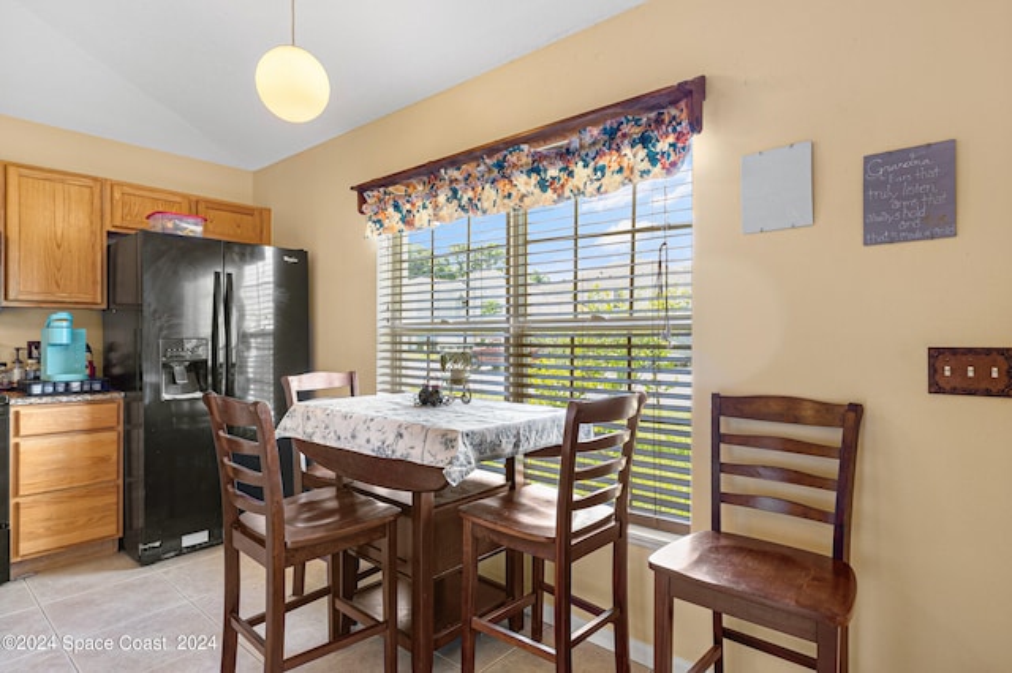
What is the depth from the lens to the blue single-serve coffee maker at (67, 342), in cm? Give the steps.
Edge pixels: (62, 311), (64, 381)
Actual size parallel to the image plane: about 40.3 cm
Size in pixels = sqrt((64 - 62)^2 + (381 - 311)^2) = 70 px
Focal length: about 550 px
Depth = focal length * actual size / size in pixels = 550 * 40.3 / 70 = 316.6 cm
